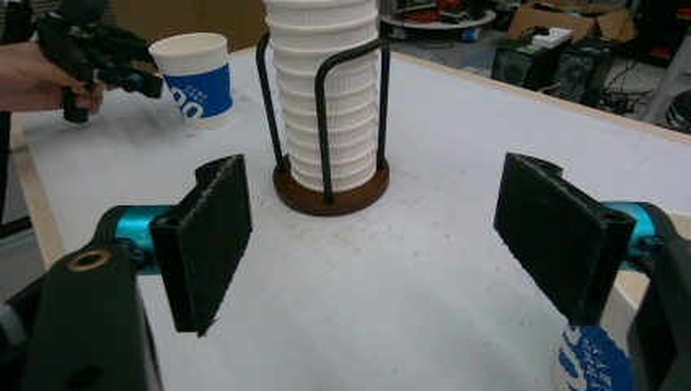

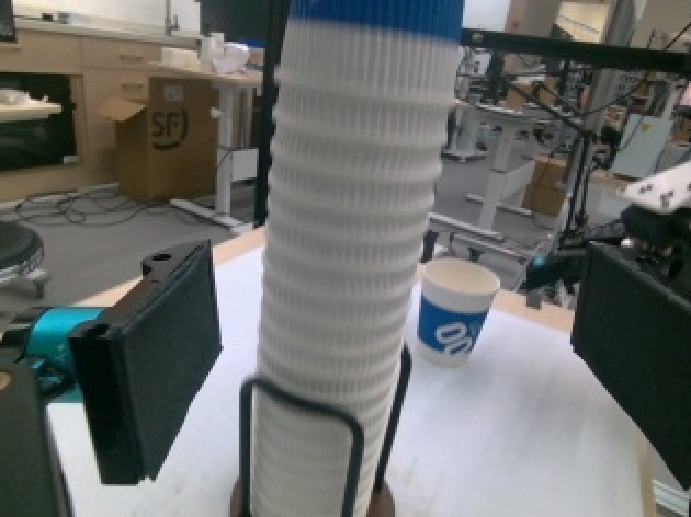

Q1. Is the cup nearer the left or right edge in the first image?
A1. left

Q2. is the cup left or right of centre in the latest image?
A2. right

